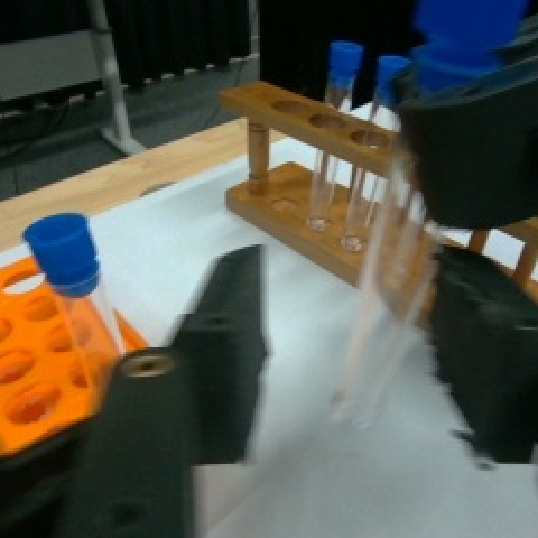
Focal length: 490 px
### Could you tell me how long the blue cap at pixel column 59, row 238 is in the real world?
22 millimeters

